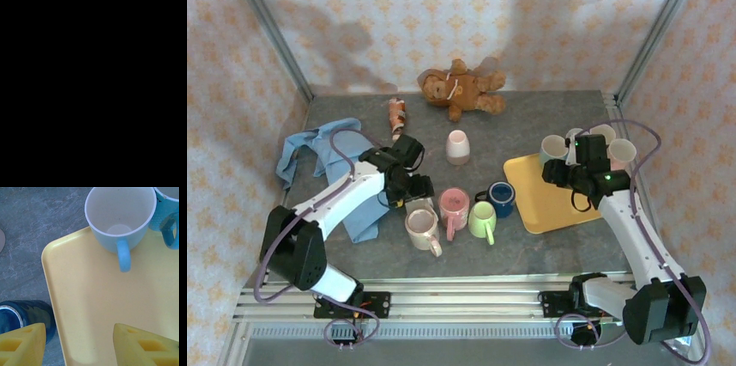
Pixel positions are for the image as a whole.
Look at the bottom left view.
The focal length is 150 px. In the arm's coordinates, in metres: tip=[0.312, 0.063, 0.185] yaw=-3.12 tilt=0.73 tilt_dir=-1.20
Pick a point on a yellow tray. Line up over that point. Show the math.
Yellow tray: at (108, 299)
Spot straight below the gripper: (108, 316)
Gap right in the picture ≈ 0.001 m
Gap up in the picture ≈ 0.029 m
Picture right, in the arm's axes = (cos(yaw), sin(yaw)) = (cos(-3.12), sin(-3.12)) = (-1.000, -0.022)
Picture up, in the arm's axes = (-sin(yaw), cos(yaw)) = (0.022, -1.000)
Move = gap right * picture right + gap up * picture up = 0.001 * (-1.000, -0.022) + 0.029 * (0.022, -1.000) = (0.000, -0.029) m
New position = tip + move = (0.312, 0.063) + (0.000, -0.029) = (0.312, 0.034) m
Distance to move = sqrt(0.000^2 + (-0.029)^2) = 0.029 m
Lined up to begin with (within 0.02 m)? 0.029 >= 0.02, so no
